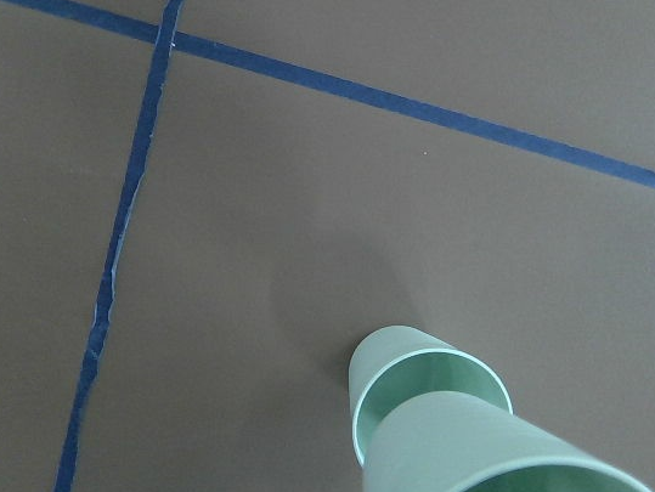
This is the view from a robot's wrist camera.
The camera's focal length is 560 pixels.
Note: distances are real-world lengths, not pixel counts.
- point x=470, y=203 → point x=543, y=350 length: 0.104 metres
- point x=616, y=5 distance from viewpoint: 0.330 metres
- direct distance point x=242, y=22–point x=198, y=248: 0.127 metres
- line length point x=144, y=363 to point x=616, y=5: 0.345 metres
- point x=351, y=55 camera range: 0.318 metres
